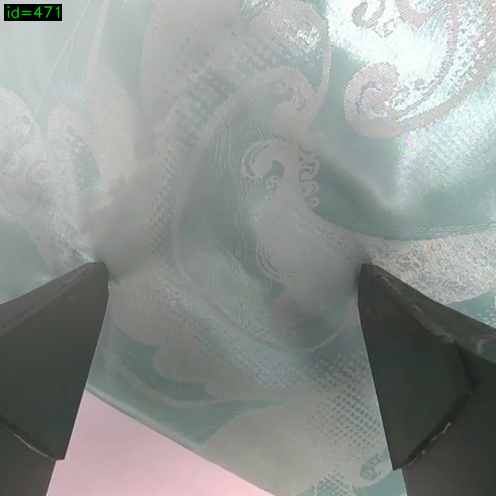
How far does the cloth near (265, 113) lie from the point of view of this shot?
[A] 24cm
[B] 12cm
B

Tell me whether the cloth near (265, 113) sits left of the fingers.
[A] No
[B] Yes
A

